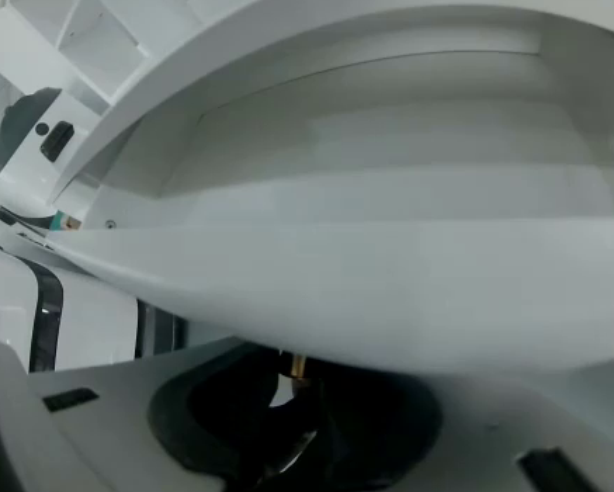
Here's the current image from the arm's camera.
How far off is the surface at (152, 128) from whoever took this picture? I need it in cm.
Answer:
approx. 22.0 centimetres
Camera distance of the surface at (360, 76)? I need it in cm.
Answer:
approx. 16.9 centimetres
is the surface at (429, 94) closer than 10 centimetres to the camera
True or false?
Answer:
false
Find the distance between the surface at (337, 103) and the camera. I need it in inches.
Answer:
approx. 6.8 inches
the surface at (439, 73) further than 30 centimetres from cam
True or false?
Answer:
false
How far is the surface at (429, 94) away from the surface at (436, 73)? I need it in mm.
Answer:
approx. 31 millimetres
